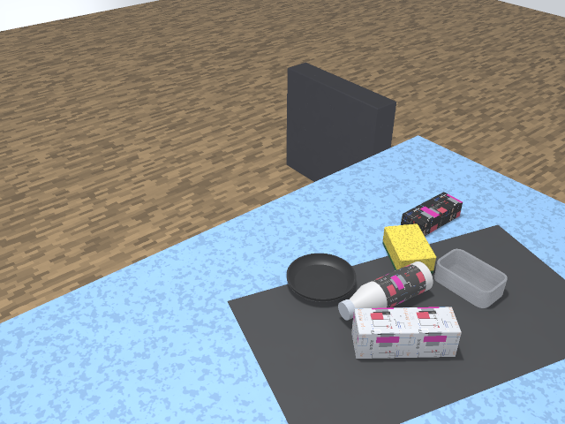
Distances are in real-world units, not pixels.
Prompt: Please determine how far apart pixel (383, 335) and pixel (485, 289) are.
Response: 252mm

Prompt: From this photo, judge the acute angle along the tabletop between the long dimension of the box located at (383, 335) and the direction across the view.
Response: 2 degrees

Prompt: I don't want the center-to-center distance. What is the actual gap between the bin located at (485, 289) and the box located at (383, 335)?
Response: 83mm

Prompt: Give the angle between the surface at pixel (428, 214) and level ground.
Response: 1 degree

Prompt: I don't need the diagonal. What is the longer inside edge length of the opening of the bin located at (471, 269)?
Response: 98mm

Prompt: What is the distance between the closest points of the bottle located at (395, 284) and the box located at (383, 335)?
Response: 9mm

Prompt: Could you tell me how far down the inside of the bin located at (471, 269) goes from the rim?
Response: 30mm

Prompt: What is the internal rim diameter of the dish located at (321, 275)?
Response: 114mm

